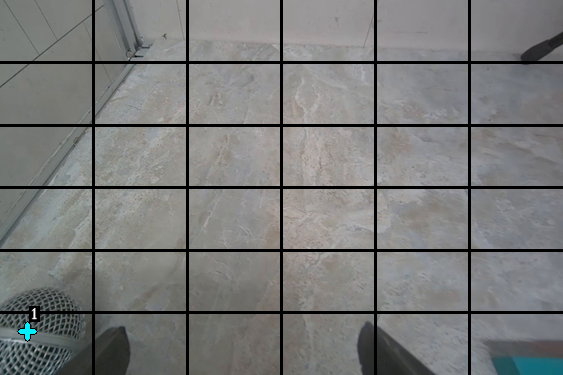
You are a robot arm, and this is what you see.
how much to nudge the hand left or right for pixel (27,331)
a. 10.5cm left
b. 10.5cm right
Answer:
a
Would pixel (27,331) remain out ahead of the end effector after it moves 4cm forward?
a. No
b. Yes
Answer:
a
